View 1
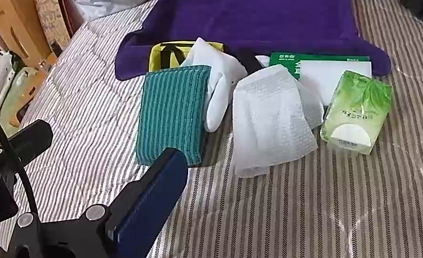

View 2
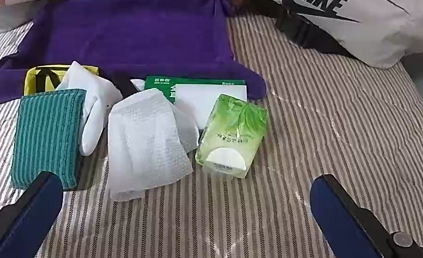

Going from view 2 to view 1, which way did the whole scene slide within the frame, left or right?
right
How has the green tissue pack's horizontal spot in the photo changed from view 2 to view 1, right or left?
right
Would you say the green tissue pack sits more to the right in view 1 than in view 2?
yes
